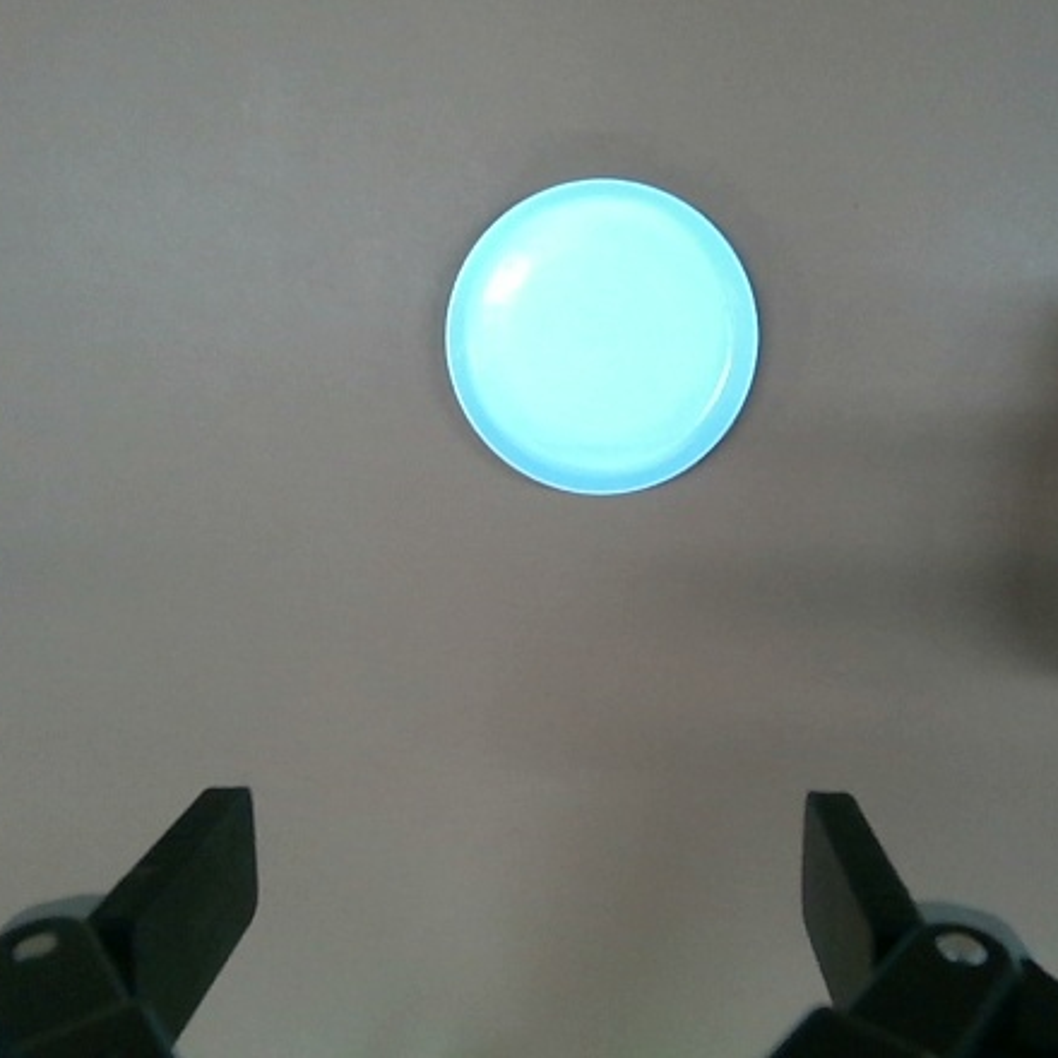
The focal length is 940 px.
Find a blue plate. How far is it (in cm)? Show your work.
Location: (604, 335)
Endpoints: (491, 447), (712, 226)
Span in the image = √((712 − 491)² + (447 − 226)²) = 313 px
True span ≈ 18.6 cm
Depth = focal length × true span / span in the image = 940 × 18.6 / 313 = 55.9 cm
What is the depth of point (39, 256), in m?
0.572
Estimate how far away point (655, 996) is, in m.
0.653
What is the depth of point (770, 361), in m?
0.575
